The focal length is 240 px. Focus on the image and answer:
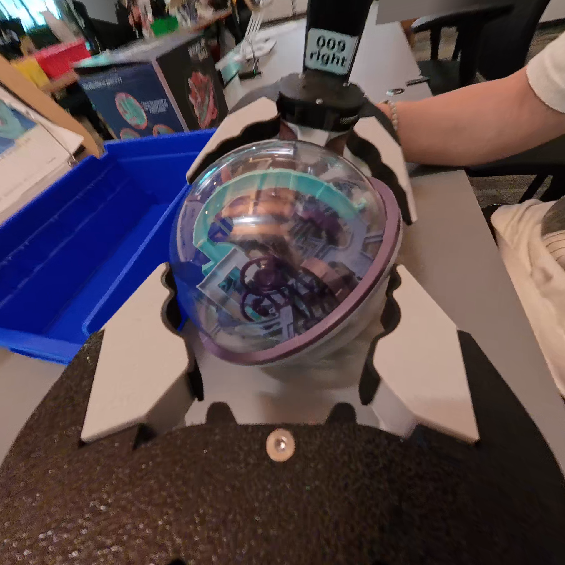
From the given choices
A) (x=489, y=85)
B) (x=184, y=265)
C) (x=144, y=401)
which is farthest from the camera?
(x=489, y=85)

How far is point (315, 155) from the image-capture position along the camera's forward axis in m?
0.125

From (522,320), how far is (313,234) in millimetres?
214

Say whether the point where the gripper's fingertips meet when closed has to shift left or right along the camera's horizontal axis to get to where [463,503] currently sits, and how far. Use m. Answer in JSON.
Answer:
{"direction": "right", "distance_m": 0.033}

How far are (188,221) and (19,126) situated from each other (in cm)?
37.5

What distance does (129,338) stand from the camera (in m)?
0.080

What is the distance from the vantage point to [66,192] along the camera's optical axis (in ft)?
1.020

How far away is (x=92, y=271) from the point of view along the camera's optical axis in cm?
34.1

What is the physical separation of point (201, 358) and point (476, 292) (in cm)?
27.0

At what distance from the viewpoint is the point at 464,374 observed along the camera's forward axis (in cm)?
6.9

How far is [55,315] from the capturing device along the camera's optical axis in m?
0.303

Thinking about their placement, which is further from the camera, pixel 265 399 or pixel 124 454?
pixel 265 399

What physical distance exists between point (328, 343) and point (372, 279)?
0.118 ft

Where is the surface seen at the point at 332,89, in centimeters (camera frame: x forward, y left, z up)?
(20.4, -4.3, 16.6)

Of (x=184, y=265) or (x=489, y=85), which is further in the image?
(x=489, y=85)

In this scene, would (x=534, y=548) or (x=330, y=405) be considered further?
(x=330, y=405)

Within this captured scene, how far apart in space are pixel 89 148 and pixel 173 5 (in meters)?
3.671

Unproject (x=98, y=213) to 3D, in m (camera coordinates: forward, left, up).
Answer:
(0.347, 0.270, 0.101)

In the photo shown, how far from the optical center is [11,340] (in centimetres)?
22.5

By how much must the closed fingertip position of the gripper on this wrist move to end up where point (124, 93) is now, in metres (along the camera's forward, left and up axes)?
(0.242, 0.262, 0.301)

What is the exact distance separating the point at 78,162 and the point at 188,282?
35.8 cm

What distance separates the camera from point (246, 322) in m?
0.112

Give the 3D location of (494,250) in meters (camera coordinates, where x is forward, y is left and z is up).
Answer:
(0.243, -0.217, 0.033)

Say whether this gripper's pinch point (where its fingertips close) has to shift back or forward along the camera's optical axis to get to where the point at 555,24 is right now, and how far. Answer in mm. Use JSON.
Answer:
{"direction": "forward", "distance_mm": 2331}

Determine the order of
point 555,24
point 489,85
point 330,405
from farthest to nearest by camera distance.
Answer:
point 555,24
point 489,85
point 330,405

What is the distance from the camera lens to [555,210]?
0.276 m

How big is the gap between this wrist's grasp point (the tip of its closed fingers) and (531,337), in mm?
212
